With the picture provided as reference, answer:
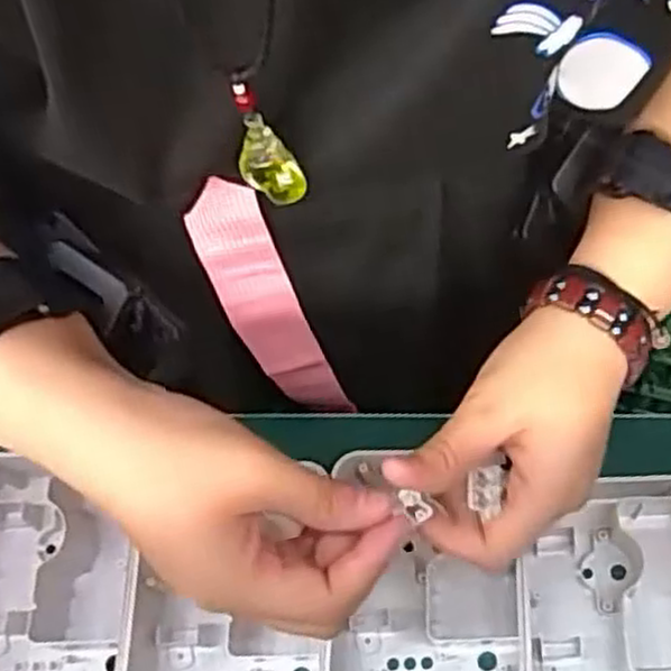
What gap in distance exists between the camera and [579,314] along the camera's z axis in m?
0.293

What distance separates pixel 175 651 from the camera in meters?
0.443

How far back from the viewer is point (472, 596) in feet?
1.430

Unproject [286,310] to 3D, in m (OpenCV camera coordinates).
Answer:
(-0.019, -0.009, 0.397)

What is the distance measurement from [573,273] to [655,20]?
8.8cm

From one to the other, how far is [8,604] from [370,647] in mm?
196

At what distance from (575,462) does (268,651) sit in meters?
0.228

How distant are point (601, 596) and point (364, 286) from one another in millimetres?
203

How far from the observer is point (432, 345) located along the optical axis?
1.374 ft

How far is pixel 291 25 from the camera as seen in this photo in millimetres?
233

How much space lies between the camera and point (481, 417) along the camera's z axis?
11.68 inches

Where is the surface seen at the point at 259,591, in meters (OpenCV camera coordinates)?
(-0.023, 0.084, 0.269)

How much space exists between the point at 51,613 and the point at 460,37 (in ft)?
1.229

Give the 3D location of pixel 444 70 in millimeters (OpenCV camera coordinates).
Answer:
(32, -70, 237)

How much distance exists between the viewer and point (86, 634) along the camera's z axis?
46.0 centimetres

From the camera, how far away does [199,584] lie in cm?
26.7

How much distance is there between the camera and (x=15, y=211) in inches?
14.07
